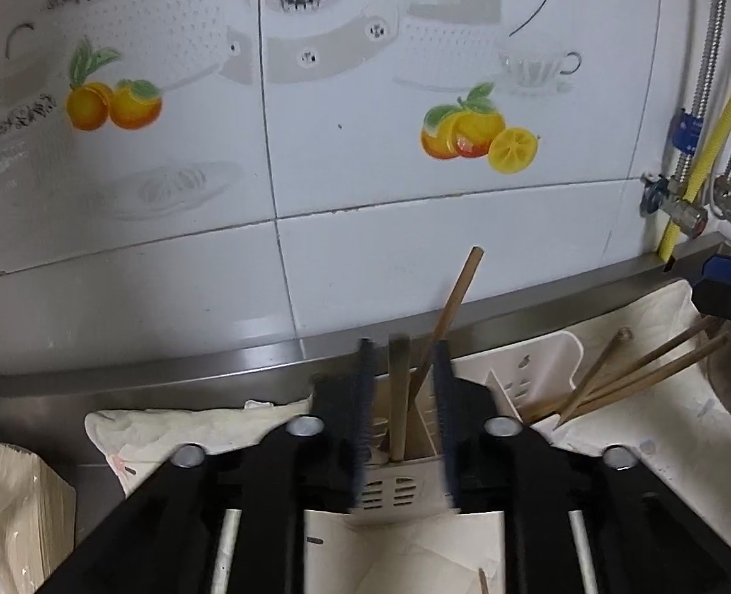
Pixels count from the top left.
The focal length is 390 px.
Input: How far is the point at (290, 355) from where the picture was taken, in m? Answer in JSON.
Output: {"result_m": 0.30}
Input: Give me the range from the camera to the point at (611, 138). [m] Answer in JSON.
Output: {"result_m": 0.27}
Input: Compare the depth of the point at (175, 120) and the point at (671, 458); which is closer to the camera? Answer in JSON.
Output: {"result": "point at (175, 120)"}
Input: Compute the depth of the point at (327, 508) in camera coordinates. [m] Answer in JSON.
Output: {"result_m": 0.08}
